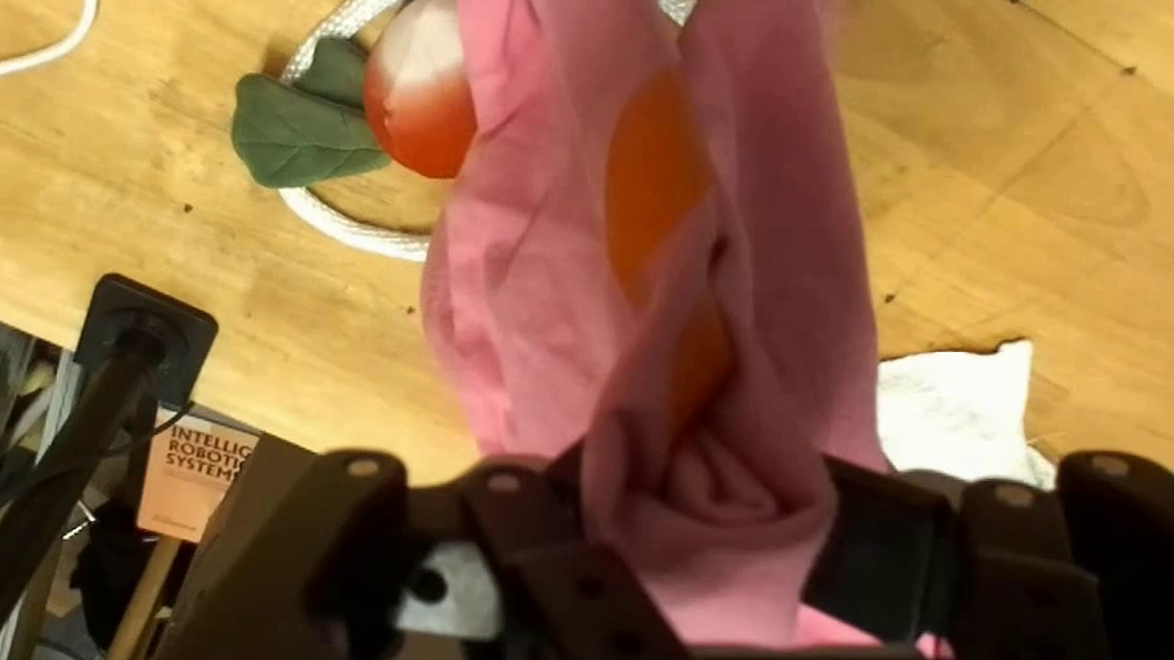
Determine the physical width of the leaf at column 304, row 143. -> 7.0 cm
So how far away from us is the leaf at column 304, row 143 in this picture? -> 46.2 cm
